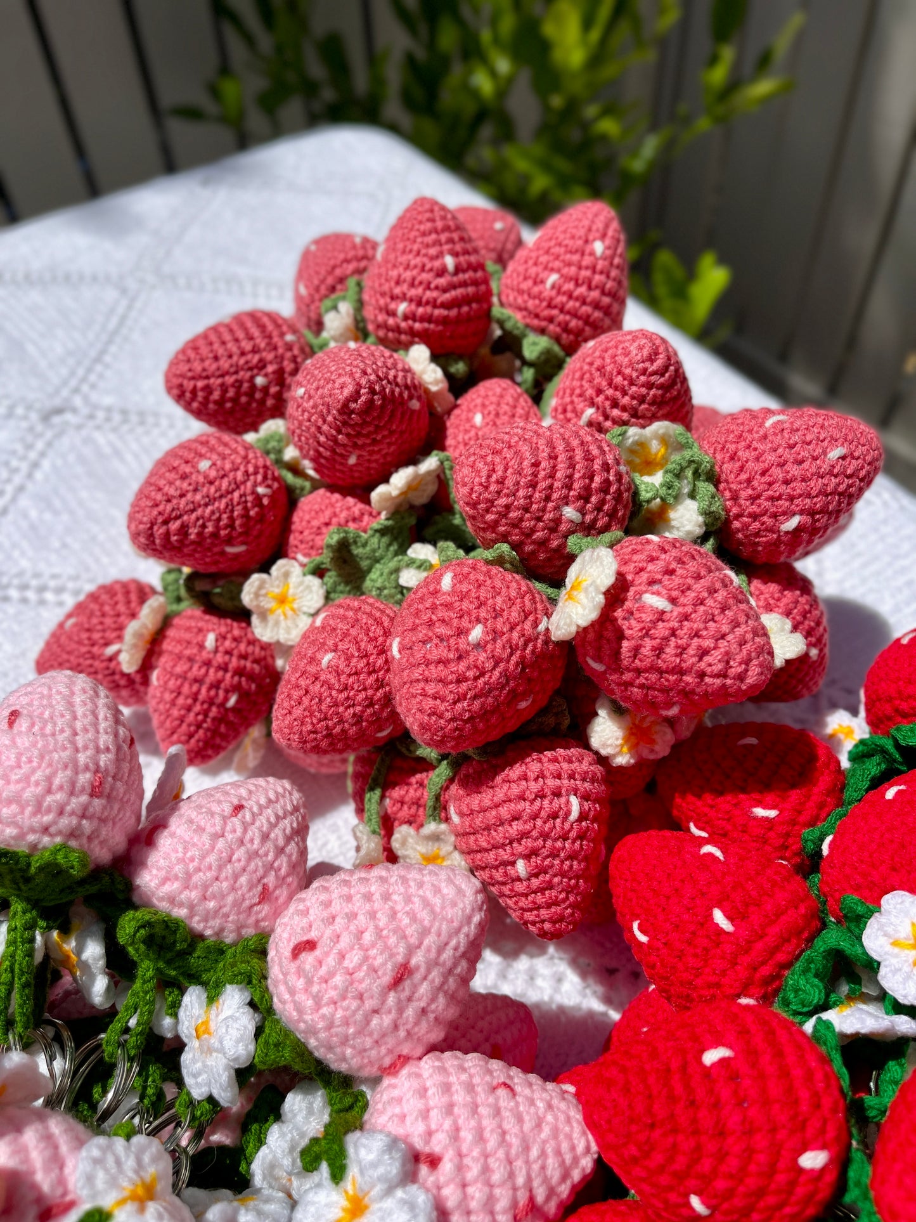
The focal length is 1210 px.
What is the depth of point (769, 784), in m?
0.294
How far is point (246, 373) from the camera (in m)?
0.343
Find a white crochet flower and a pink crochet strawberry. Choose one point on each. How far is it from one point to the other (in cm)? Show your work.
White crochet flower: pixel (216, 1041), depth ≈ 25.4 cm
Pink crochet strawberry: pixel (378, 962), depth ≈ 25.1 cm
Difference in the image plane ≈ 3.8 cm
Depth difference = 25.4 - 25.1 = 0.3 cm
Distance = √(difference in the image plane² + depth difference²) = √(3.8² + 0.3²) = 3.8 cm
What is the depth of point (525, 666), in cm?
27.0
